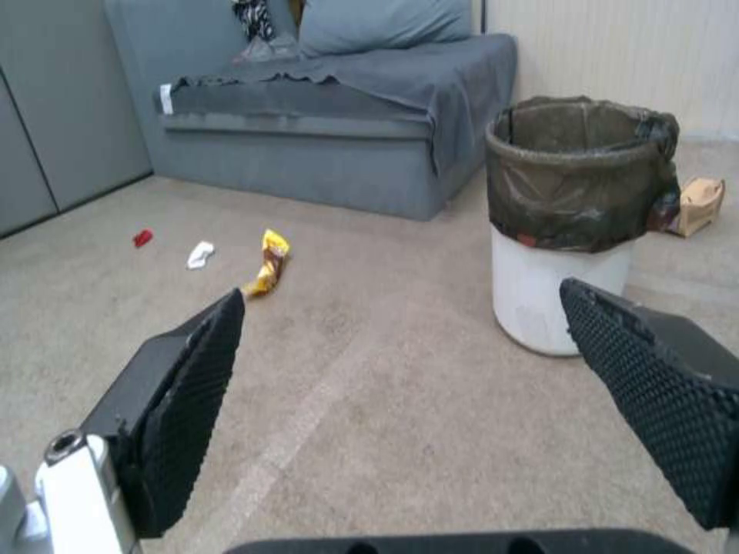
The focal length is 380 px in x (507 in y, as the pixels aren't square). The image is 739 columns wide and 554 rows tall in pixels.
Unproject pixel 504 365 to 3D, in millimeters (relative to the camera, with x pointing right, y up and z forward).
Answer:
(216, -98, 602)

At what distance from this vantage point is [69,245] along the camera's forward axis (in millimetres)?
1229

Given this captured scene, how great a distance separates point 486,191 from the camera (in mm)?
1163

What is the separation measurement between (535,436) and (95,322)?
90.6cm

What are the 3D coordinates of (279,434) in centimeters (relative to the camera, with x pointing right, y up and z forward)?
(-12.9, -16.3, 54.3)

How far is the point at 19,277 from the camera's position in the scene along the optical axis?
107.2 cm

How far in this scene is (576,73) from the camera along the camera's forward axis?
1415 millimetres

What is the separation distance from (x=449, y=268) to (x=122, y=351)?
0.69 meters

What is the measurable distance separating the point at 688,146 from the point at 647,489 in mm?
1255

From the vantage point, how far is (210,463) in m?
0.52

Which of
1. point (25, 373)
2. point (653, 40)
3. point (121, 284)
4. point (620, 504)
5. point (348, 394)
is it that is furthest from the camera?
point (653, 40)

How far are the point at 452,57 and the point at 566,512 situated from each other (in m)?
0.99

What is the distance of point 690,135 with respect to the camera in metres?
1.30

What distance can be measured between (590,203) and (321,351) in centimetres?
45.7

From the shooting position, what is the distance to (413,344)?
0.67 meters

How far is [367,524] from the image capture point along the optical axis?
17.00 inches

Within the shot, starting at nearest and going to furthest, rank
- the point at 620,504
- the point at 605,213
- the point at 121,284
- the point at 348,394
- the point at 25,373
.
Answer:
the point at 620,504
the point at 605,213
the point at 348,394
the point at 25,373
the point at 121,284

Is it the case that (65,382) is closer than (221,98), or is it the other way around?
(65,382)

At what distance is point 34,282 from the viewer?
1035 mm

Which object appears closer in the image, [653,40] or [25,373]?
[25,373]

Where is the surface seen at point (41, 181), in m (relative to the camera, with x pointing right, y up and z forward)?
(-1.263, 0.296, 1.443)

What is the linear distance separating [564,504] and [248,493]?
14.79 inches

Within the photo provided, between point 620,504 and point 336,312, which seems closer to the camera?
point 620,504
